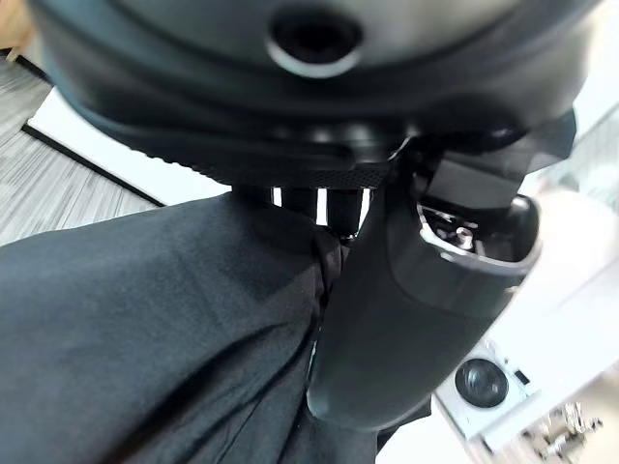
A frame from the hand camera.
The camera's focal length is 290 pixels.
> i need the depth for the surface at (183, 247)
Looks like 3.7 inches.
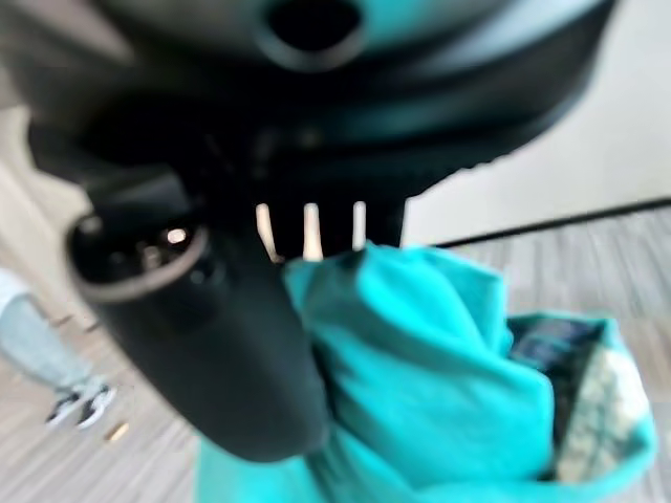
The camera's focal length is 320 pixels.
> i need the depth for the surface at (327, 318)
Looks like 3.7 inches.
